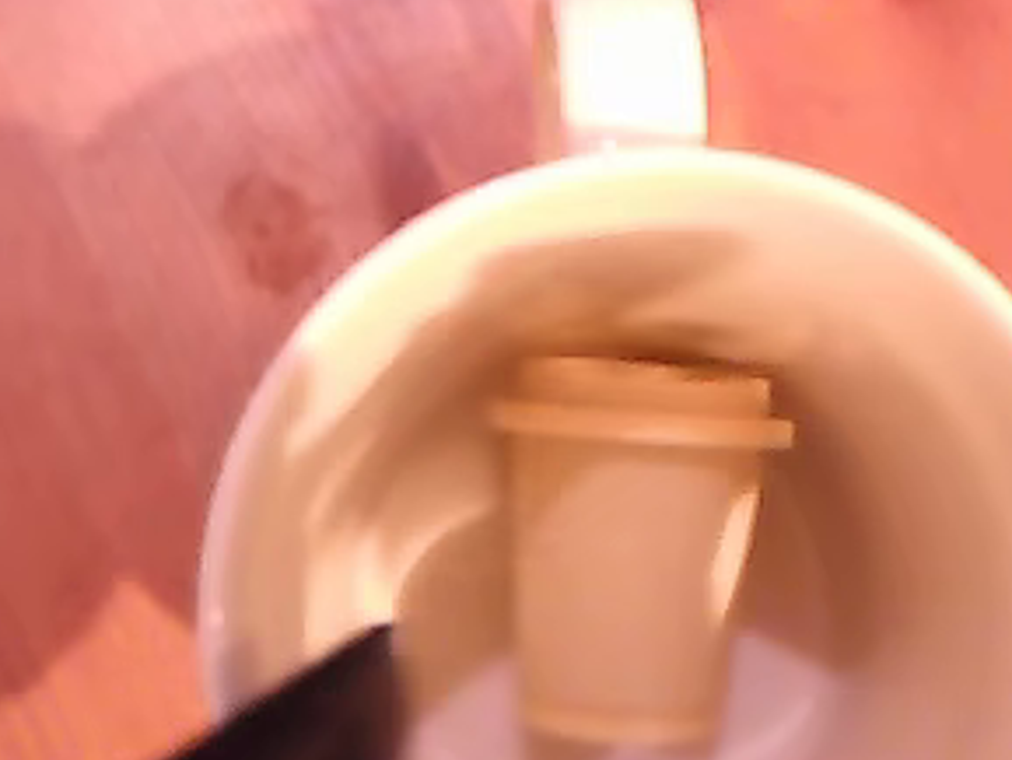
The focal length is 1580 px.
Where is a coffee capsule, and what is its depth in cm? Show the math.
Position in the image: (621, 551)
Edges: (640, 362), (640, 747)
Span in the image = 747 - 362 = 385 px
Physical span ≈ 4.5 cm
Depth = focal length × physical span / span in the image = 1580 × 4.5 / 385 = 18.5 cm
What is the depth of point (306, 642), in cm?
14.7
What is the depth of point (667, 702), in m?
0.184
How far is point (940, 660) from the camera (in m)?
0.173
